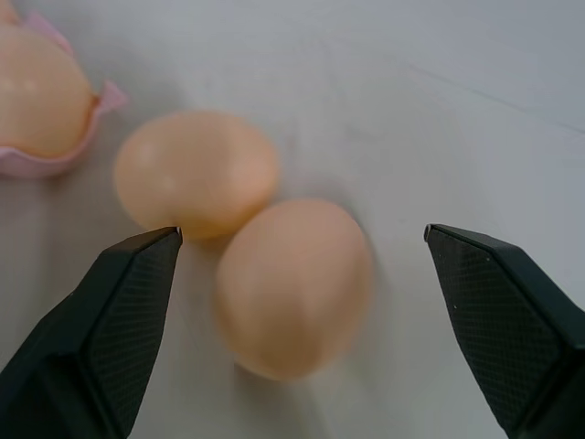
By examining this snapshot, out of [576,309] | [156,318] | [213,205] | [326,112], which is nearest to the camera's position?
[576,309]

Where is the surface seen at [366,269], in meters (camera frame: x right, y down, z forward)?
(0.024, 0.015, 0.111)

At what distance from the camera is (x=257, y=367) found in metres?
0.095

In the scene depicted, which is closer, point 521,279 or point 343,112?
point 521,279

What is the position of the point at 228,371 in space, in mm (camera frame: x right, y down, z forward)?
(-17, 45, 105)

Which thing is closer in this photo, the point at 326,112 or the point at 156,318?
the point at 156,318

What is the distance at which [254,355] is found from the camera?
0.094 metres

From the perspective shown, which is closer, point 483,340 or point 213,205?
point 483,340

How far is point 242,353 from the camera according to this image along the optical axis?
0.311ft

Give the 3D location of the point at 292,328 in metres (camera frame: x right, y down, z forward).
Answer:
(0.001, 0.028, 0.094)

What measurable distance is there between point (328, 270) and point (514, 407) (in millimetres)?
51

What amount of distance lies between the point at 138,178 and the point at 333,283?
0.066m

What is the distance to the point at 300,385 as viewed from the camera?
10.7cm

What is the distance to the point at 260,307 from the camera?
0.309ft

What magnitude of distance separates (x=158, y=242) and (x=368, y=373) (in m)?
0.072

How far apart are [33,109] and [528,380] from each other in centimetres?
15.0

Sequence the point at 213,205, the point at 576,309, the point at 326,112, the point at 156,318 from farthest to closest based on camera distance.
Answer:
the point at 326,112, the point at 213,205, the point at 156,318, the point at 576,309

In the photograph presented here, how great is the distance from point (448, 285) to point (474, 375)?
0.022m

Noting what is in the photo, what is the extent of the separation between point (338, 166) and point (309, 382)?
8.7cm

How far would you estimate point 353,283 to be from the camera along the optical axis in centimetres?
10.5

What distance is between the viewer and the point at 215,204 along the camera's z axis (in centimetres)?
10.9

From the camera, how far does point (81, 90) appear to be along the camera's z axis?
0.129 m

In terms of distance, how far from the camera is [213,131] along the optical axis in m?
0.116
